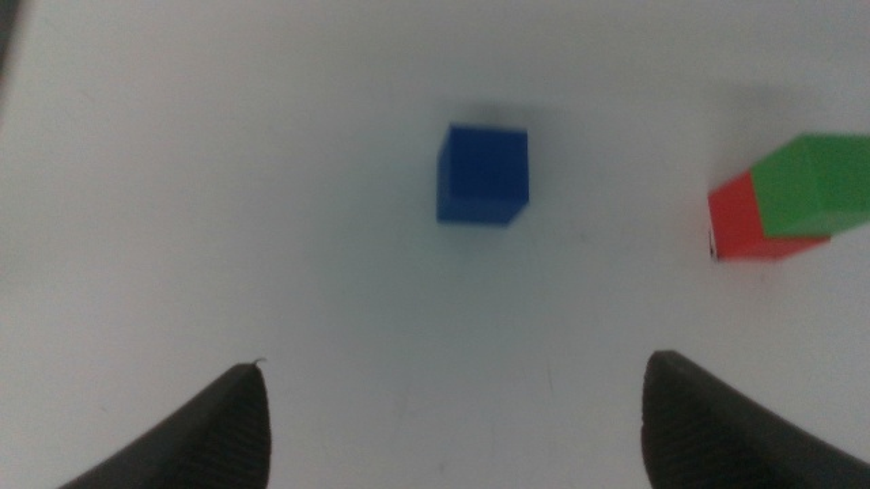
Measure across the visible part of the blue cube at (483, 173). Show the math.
Real span: about 6.3 cm
Endpoints: (480, 223), (486, 127)
Apparent span = sqrt((486 - 480)^2 + (223 - 127)^2) = 96 px
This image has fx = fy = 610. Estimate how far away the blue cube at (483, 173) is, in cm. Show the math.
Depth = focal length * real span / apparent span = 610 * 6.3 / 96 = 40.0 cm
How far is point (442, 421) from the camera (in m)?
0.387
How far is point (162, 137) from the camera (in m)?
0.413
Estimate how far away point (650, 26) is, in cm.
49.4
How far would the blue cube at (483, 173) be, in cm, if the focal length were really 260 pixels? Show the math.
Depth = focal length * real span / apparent span = 260 * 6.3 / 96 = 17.1 cm
